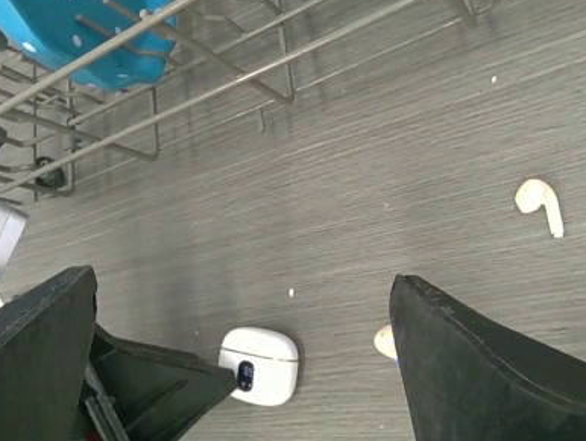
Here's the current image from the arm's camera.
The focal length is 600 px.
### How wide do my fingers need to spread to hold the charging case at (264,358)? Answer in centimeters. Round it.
Around 5 centimeters across.

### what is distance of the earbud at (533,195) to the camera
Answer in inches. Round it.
It's 12 inches away.

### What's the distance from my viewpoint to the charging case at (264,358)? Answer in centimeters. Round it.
It's 36 centimeters away.

